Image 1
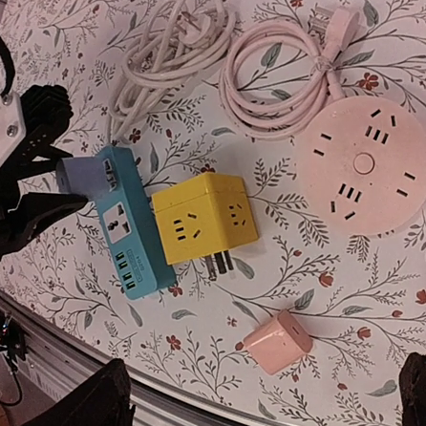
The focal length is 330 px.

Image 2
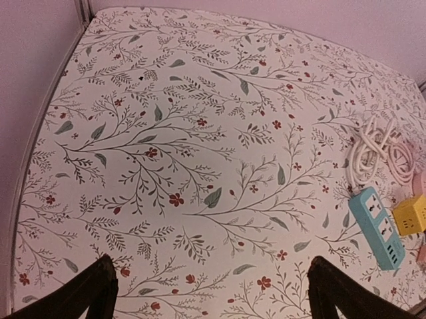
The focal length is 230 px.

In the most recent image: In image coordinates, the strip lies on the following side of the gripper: right.
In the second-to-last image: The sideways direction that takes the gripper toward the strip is left.
